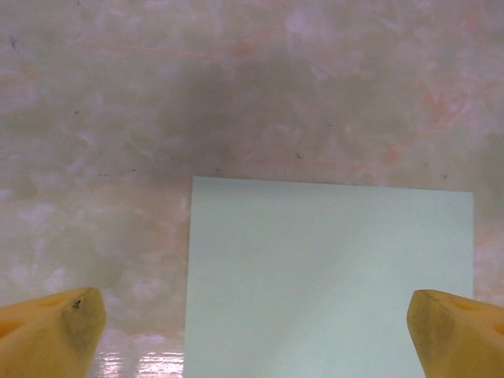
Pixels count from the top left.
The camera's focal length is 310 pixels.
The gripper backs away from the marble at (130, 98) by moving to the right.
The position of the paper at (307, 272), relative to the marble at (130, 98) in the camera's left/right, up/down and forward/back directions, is 110 mm right, 109 mm down and 11 mm forward.
